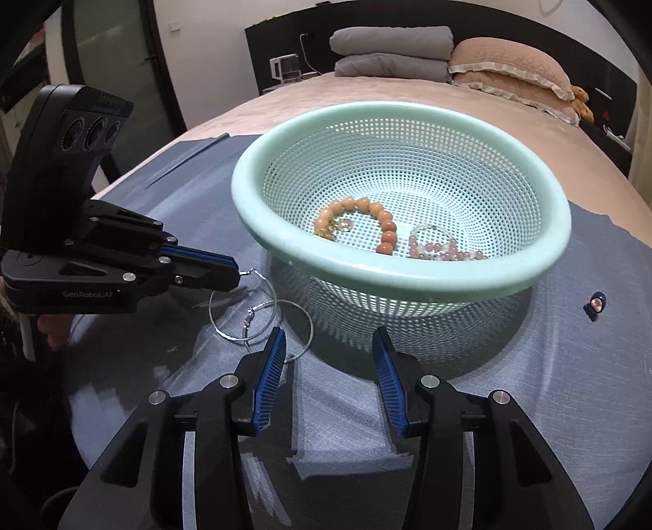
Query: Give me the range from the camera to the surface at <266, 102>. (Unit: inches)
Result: 27.5 inches.
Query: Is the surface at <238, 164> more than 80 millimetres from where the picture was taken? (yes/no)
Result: Yes.
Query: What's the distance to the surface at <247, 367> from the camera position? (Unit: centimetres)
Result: 8.7 centimetres.
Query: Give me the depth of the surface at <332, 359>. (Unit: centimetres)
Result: 13.2 centimetres.
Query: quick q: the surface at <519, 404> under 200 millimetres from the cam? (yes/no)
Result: Yes.
